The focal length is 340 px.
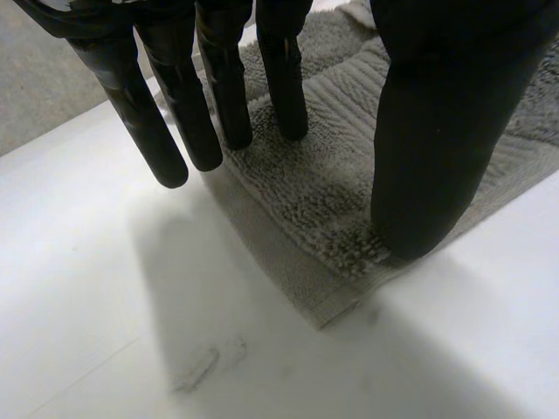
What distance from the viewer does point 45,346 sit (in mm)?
140

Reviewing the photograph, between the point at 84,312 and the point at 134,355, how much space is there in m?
0.04

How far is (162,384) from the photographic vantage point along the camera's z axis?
108 mm

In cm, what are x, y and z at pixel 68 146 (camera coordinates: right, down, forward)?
(-24.6, -7.7, 39.5)

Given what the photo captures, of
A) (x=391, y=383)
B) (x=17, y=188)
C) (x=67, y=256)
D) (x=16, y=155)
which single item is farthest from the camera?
(x=16, y=155)

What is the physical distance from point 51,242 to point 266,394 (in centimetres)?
18.2

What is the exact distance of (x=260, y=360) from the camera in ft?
0.33

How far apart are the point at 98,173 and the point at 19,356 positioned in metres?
0.17

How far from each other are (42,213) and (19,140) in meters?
0.37

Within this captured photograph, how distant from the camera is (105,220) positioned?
0.671ft

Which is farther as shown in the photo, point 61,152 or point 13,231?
point 61,152

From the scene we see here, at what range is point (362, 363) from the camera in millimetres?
90

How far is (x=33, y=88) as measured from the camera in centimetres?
50.7

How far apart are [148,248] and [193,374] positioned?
3.00 inches

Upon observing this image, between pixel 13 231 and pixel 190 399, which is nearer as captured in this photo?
pixel 190 399

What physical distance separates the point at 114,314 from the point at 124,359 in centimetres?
2.4

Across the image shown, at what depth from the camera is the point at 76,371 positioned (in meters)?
0.12

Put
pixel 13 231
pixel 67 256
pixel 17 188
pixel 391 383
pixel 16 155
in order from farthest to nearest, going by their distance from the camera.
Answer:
pixel 16 155
pixel 17 188
pixel 13 231
pixel 67 256
pixel 391 383

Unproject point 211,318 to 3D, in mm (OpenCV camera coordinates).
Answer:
(-24, 37, 121)

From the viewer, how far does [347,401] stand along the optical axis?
3.36 inches

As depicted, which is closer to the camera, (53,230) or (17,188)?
(53,230)

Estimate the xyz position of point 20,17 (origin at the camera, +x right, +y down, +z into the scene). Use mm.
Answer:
(-359, -270, 471)

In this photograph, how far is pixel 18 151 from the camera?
0.50 meters
